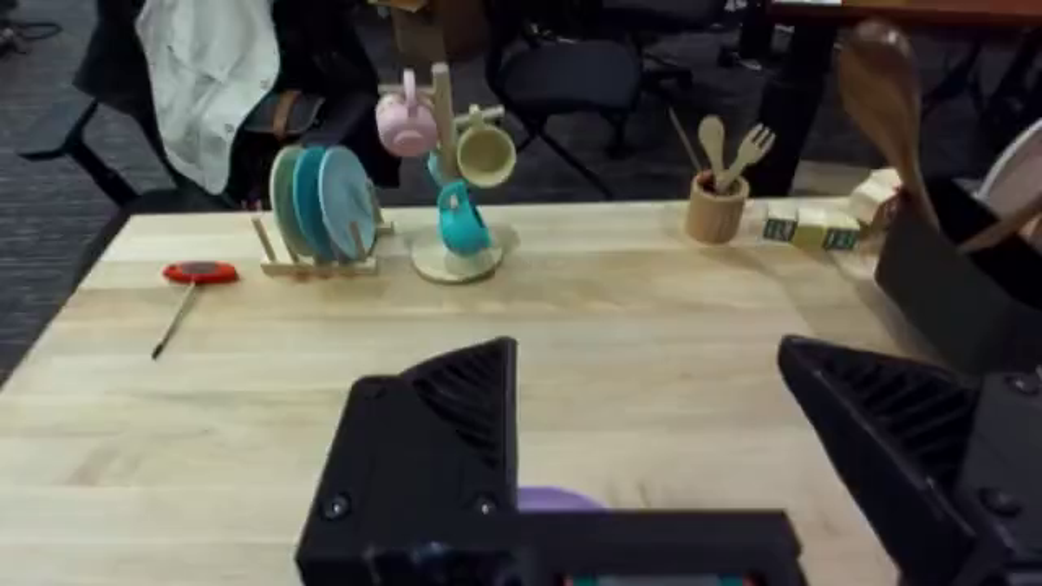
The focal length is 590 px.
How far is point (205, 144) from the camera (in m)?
1.183
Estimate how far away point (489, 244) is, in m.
0.600
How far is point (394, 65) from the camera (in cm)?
281.8
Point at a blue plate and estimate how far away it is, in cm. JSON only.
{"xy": [310, 163], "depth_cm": 58.4}
